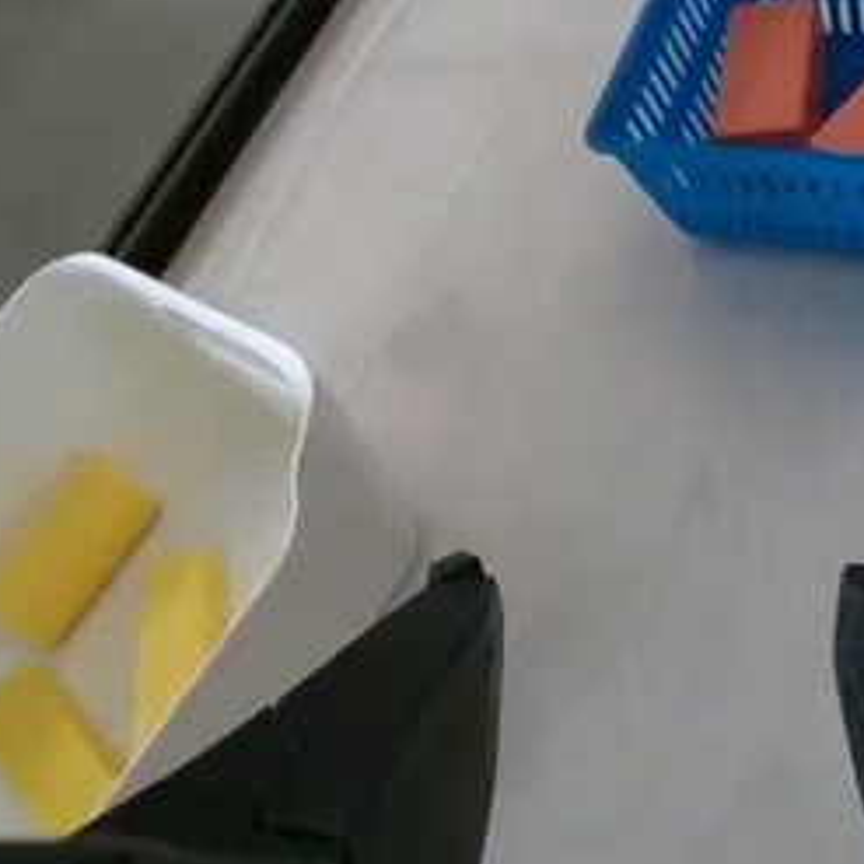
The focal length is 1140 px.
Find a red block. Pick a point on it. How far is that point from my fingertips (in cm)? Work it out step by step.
Where the fingertips would meet: at (674, 611), depth ≈ 11.0 cm
Red block: at (774, 64), depth ≈ 36.6 cm
Ahead = object depth - fingertip depth = 36.6 - 11.0 = 25.6 cm
Right of the fingertips ≈ 5.6 cm
Down from the fingertips ≈ -13.2 cm
Straight-line distance = √(ahead² + right² + down²) = √(25.6² + 5.6² + (-13.2)²) = 29.3 cm
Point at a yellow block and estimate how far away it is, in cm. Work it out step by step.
Location: (50, 571)
Edges: (6, 625), (126, 474)
Size in pixels = √((126 - 6)² + (625 - 474)²) = 193 px
Actual size ≈ 6.1 cm
Depth = focal length · actual size / size in pixels = 1140 · 6.1 / 193 = 36.0 cm
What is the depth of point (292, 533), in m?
0.296
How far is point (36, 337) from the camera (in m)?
0.362
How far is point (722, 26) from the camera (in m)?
0.394
